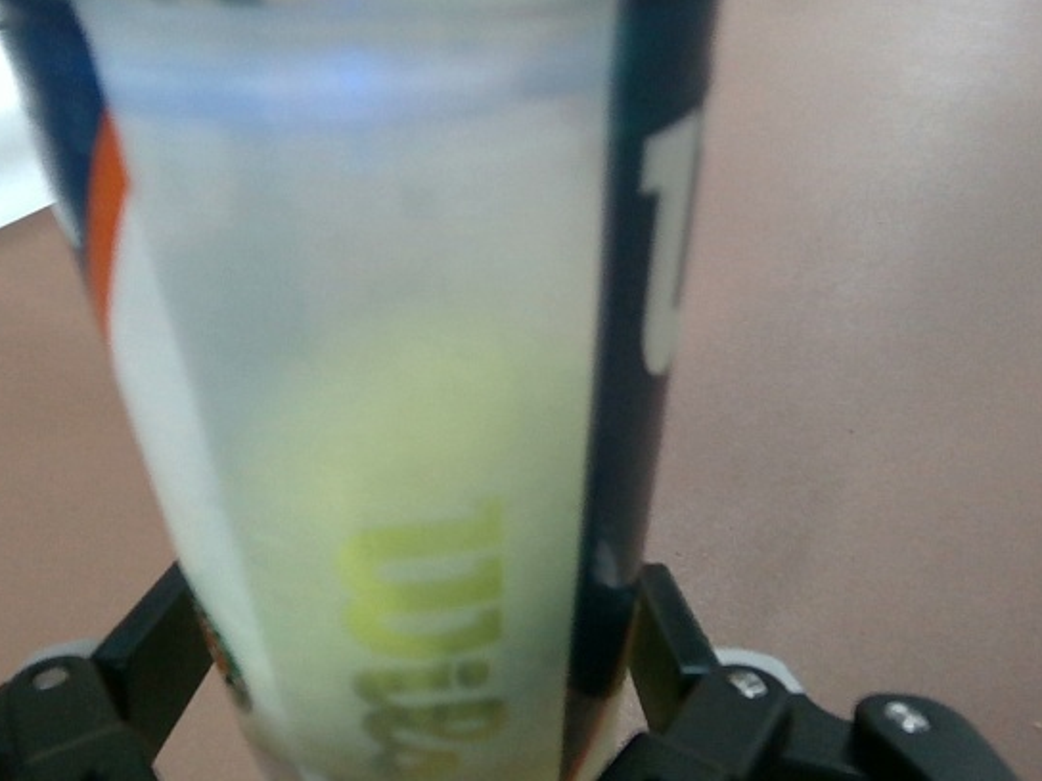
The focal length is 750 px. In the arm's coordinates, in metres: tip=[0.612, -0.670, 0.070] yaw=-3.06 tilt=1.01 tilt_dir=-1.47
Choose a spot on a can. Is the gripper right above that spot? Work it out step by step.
Can: pixel (387, 341)
Where the gripper would land: (441, 751)
Gap right in the picture: about 0.005 m (measured parallel to the ground, though from here the point appears left of the landing spot)
Gap up in the picture: about -0.032 m (measured parallel to the ground, though from here the point appears above the landing spot)
Picture right, in the arm's axes = (cos(yaw), sin(yaw)) = (cos(-3.06), sin(-3.06)) = (-0.997, -0.082)
Picture up, in the arm's axes = (-sin(yaw), cos(yaw)) = (0.082, -0.997)
Move = gap right * picture right + gap up * picture up = 0.005 * (-0.997, -0.082) + (-0.032) * (0.082, -0.997) = (-0.008, 0.031) m
Target = tip + move = (0.612, -0.670) + (-0.008, 0.031) = (0.604, -0.639) m
Length of the move = sqrt((-0.008)^2 + 0.031^2) = 0.032 m
Lined up (within 0.02 m)? 0.032 >= 0.02, so no
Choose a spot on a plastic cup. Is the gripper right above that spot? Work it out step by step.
Plastic cup: pixel (399, 458)
Where the gripper would land: (441, 751)
Gap right in the picture: about 0.005 m (measured parallel to the ground, though from here the point appears left of the landing spot)
Gap up in the picture: about -0.035 m (measured parallel to the ground, though from here the point appears above the landing spot)
Picture right, in the arm's axes = (cos(yaw), sin(yaw)) = (cos(-3.06), sin(-3.06)) = (-0.997, -0.082)
Picture up, in the arm's axes = (-sin(yaw), cos(yaw)) = (0.082, -0.997)
Move = gap right * picture right + gap up * picture up = 0.005 * (-0.997, -0.082) + (-0.035) * (0.082, -0.997) = (-0.008, 0.034) m
Target = tip + move = (0.612, -0.670) + (-0.008, 0.034) = (0.604, -0.636) m
Length of the move = sqrt((-0.008)^2 + 0.034^2) = 0.035 m
Lined up (within 0.02 m)? 0.035 >= 0.02, so no
